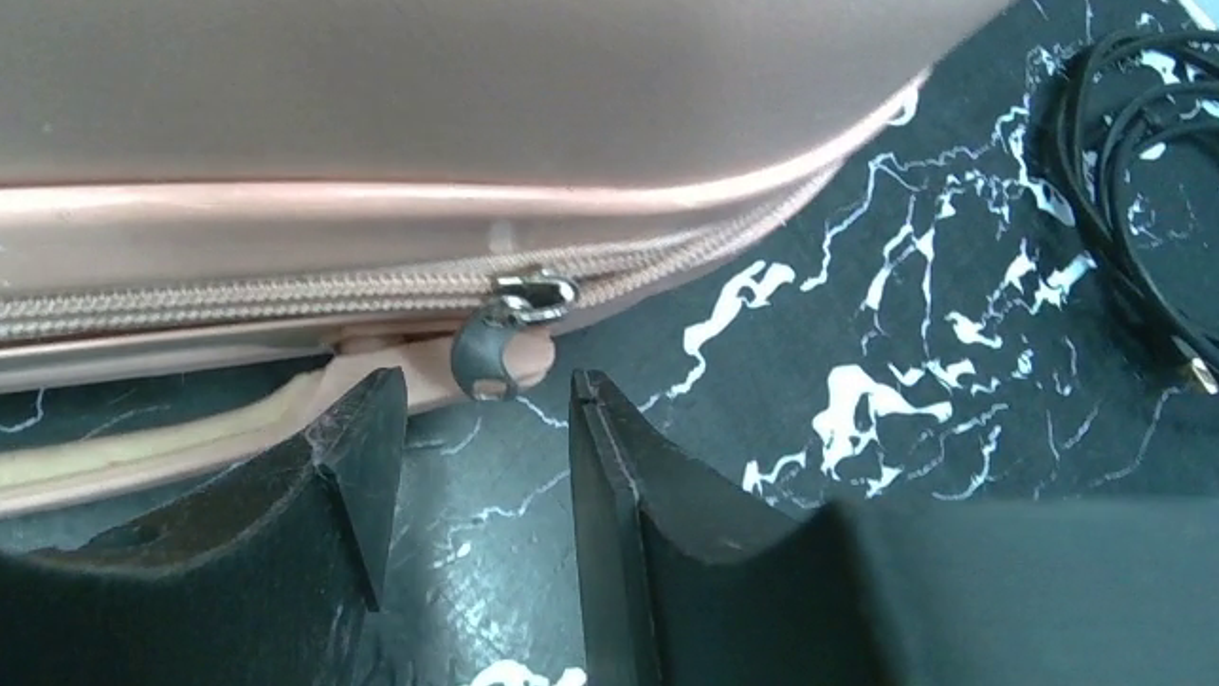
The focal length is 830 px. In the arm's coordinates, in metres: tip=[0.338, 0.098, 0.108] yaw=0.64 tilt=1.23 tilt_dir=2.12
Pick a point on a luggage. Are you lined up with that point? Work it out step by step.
Luggage: at (218, 95)
Where the gripper would land if lowered straight down: (409, 457)
Offset right in the picture ~ -0.044 m
Offset up in the picture ~ 0.020 m
Picture right, in the arm's axes = (cos(yaw), sin(yaw)) = (cos(0.64), sin(0.64)) = (0.802, 0.597)
Picture up, in the arm's axes = (-sin(yaw), cos(yaw)) = (-0.597, 0.802)
Move = offset right * picture right + offset up * picture up = -0.044 * (0.802, 0.597) + 0.020 * (-0.597, 0.802) = (-0.047, -0.010) m
Target = tip + move = (0.338, 0.098) + (-0.047, -0.010) = (0.291, 0.088) m
Distance to move = sqrt((-0.047)**2 + (-0.010)**2) = 0.048 m
Lined up (within 0.02 m)? 0.048 >= 0.02, so no
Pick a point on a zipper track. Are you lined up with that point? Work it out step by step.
Zipper track: at (436, 288)
Where the gripper would land if lowered straight down: (409, 457)
Offset right in the picture ~ -0.011 m (as if seen from straight overhead; perspective puts the point's pixel right of the landing spot)
Offset up in the picture ~ 0.014 m
Picture right, in the arm's axes = (cos(yaw), sin(yaw)) = (cos(0.64), sin(0.64)) = (0.802, 0.597)
Picture up, in the arm's axes = (-sin(yaw), cos(yaw)) = (-0.597, 0.802)
Move = offset right * picture right + offset up * picture up = -0.011 * (0.802, 0.597) + 0.014 * (-0.597, 0.802) = (-0.017, 0.005) m
Target = tip + move = (0.338, 0.098) + (-0.017, 0.005) = (0.321, 0.103) m
Distance to move = sqrt((-0.017)**2 + 0.005**2) = 0.018 m
Lined up (within 0.02 m)? 0.018 < 0.02, so yes
